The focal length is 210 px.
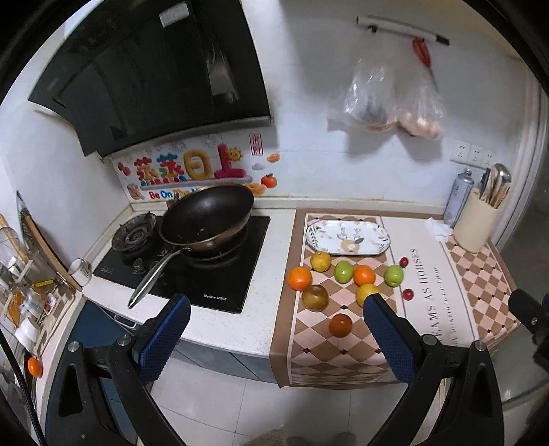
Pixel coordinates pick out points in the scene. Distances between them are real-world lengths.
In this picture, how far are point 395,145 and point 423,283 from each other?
0.454 m

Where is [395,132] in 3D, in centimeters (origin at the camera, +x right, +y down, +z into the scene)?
(38.9, -33.1, 55.8)

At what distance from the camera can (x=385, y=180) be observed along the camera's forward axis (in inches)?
26.84

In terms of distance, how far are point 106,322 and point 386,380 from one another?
1203 millimetres

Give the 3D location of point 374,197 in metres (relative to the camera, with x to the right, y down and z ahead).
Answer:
(0.374, -0.133, 0.737)

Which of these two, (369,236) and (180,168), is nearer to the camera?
(369,236)

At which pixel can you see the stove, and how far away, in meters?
(192, 268), 0.618 meters

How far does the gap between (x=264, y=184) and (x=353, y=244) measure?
39.3 centimetres

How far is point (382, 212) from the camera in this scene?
745mm

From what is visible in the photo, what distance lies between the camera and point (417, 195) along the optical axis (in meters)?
0.686

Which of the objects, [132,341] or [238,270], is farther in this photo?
[238,270]

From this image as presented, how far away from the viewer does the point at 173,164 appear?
30.68 inches

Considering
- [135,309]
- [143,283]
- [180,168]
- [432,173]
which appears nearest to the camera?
[143,283]

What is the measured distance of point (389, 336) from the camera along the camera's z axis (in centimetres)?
7.8

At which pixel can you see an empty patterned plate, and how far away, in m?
[347,237], 0.654 m

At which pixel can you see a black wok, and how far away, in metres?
(206, 218), 0.706 metres

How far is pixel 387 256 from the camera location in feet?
1.910

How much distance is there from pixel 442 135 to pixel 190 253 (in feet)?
2.769

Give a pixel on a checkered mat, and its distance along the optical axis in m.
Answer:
(343, 347), 0.400 m

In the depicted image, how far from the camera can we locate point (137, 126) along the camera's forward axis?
1.764 feet

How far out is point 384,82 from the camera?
384 millimetres
